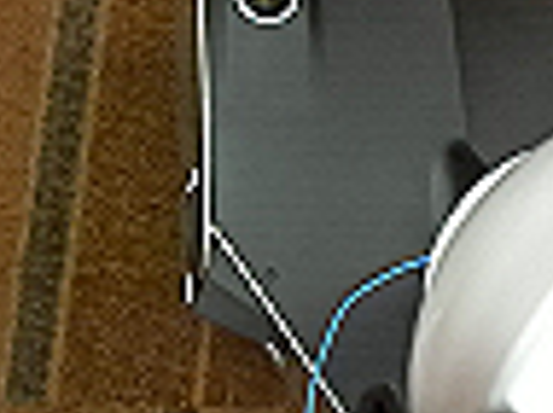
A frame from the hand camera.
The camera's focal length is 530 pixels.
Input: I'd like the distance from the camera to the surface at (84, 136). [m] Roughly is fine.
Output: 0.68 m or so.
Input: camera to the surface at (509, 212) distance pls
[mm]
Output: Its depth is about 126 mm.
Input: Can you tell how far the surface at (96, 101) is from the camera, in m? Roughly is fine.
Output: Approximately 0.68 m.
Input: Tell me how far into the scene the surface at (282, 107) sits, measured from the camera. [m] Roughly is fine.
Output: Depth: 0.43 m.
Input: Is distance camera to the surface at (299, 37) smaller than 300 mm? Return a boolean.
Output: false
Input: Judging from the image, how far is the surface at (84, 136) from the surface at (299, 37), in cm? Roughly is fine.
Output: I'd say 36 cm.
